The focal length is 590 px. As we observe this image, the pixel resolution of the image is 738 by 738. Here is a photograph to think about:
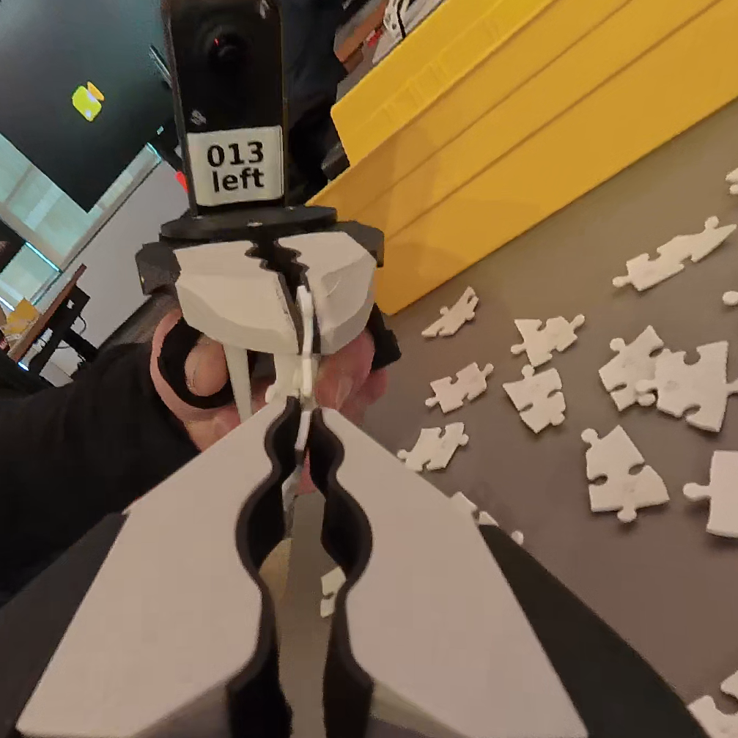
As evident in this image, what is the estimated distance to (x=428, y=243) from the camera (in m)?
0.407

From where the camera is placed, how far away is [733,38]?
0.337 meters

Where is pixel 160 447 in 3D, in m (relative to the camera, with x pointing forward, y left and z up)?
(0.317, 0.118, -0.046)

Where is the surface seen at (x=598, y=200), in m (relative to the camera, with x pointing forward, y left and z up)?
(0.376, -0.126, 0.089)

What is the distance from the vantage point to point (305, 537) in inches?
12.65

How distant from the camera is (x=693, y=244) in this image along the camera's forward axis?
0.959ft

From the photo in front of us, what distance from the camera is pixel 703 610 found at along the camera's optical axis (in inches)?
6.92

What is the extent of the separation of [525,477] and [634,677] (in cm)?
18.9

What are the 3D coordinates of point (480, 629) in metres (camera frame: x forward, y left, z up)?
(0.074, -0.014, -0.034)

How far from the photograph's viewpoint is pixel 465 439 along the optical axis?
29.2 centimetres

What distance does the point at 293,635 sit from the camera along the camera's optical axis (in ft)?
0.888

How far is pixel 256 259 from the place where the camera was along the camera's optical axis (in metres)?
0.185

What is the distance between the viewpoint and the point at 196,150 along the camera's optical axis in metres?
0.257
